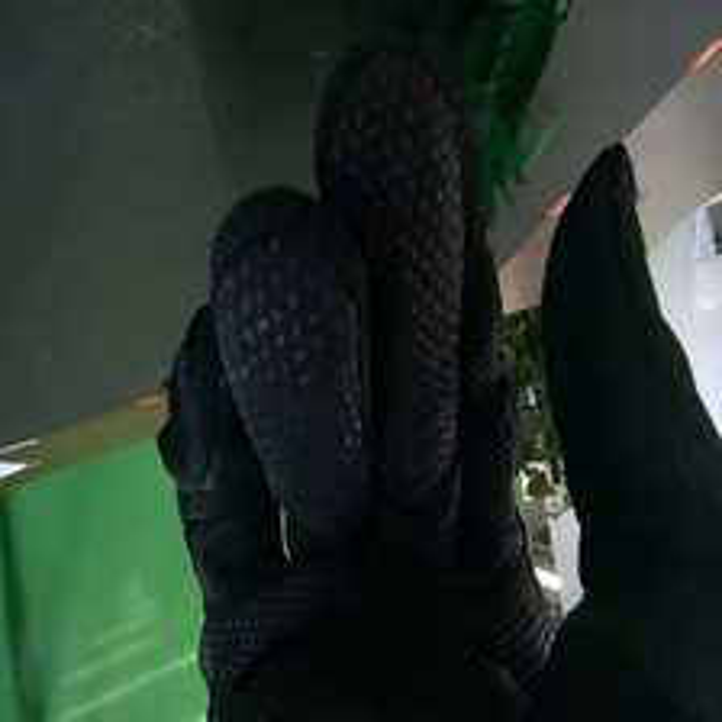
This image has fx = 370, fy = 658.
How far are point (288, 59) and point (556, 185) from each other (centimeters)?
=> 18.1 cm
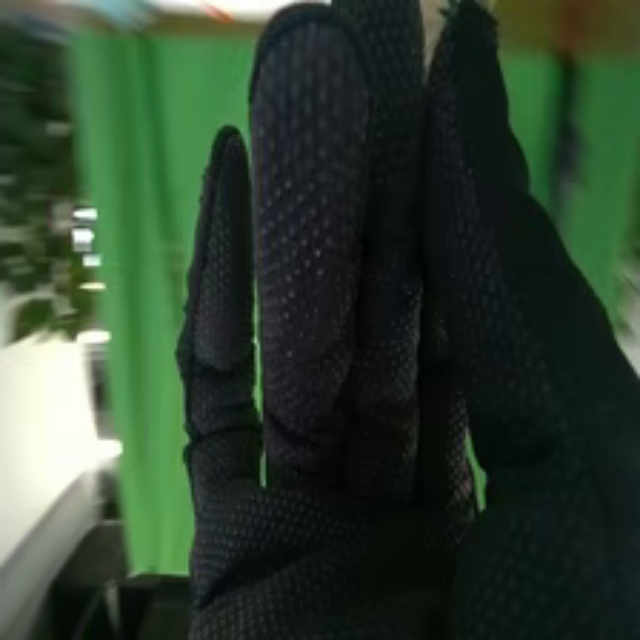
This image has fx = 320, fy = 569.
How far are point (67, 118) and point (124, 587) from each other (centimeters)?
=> 194.0 cm
